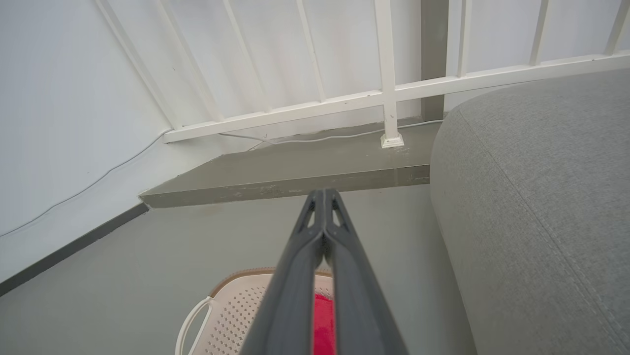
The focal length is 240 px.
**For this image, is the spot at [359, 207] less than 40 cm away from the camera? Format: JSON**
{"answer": false}

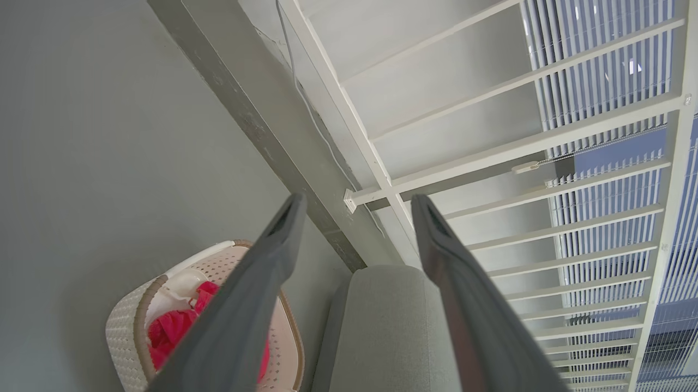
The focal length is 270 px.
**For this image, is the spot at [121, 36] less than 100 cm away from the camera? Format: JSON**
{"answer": true}

